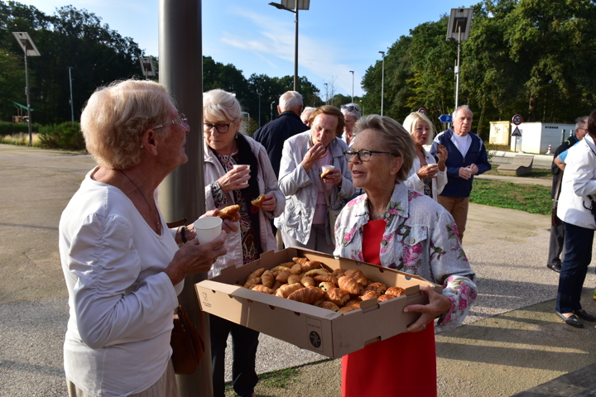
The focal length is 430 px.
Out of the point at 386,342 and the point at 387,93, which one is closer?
the point at 386,342

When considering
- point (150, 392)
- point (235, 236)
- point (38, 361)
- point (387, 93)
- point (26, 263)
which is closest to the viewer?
point (150, 392)

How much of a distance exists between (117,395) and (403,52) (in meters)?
83.7

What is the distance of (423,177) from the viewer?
4.34 m

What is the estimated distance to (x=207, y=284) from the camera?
1.90 meters

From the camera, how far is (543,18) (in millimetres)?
41344

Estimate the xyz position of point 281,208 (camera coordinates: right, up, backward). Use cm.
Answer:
(-12, -8, -311)

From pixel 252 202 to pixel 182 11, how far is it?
4.13 feet

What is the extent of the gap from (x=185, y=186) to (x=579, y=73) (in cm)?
4679

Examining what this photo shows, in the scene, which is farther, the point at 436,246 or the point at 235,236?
the point at 235,236

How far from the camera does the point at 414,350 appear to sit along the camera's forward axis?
2008 millimetres

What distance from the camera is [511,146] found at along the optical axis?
3888 cm

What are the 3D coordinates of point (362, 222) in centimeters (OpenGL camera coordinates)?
(34, -13, -227)

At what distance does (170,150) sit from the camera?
1710 millimetres

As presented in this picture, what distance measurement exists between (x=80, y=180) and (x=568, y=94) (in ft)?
140

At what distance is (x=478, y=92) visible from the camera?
43.9 m

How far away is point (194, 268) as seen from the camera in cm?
166

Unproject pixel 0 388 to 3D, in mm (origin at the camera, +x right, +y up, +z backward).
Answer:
(-2138, -1365, -3068)

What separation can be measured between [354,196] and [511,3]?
165 ft

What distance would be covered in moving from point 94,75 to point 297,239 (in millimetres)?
85333

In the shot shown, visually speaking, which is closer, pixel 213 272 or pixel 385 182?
pixel 385 182

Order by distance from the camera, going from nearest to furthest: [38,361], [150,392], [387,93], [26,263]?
[150,392] < [38,361] < [26,263] < [387,93]

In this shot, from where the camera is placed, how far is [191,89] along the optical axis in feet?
7.60
